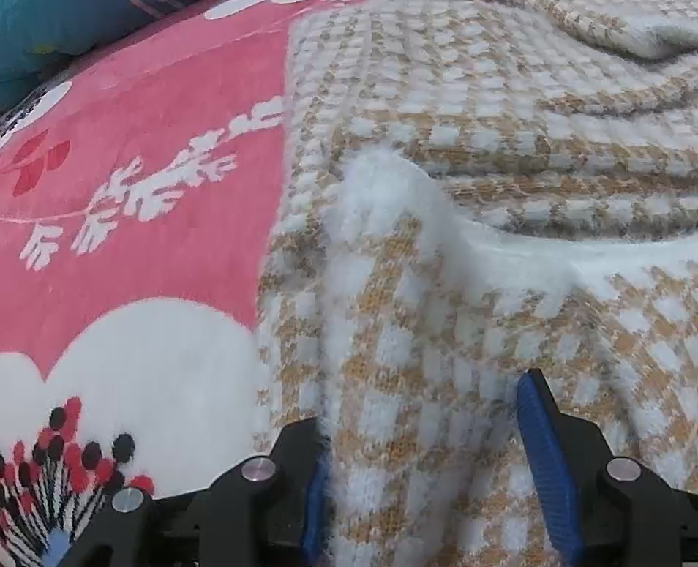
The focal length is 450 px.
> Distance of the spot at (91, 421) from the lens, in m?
I'd say 0.147 metres.
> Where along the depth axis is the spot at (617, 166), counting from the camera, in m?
It's 0.121 metres away.
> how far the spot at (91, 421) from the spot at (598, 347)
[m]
Estimated: 0.174 metres.
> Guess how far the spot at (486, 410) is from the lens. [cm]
It's roughly 10.6 centimetres from the lens.
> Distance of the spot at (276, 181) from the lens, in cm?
The camera is 20.1 centimetres from the spot at (276, 181).
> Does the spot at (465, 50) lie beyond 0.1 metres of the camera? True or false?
True
